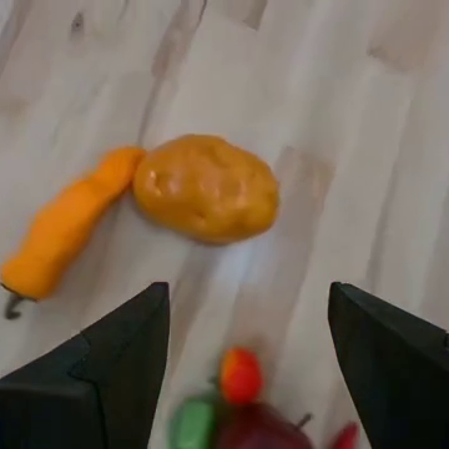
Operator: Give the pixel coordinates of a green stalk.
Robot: [193, 424]
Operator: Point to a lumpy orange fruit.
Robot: [207, 187]
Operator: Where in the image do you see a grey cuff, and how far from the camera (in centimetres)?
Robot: I can't see the grey cuff here.
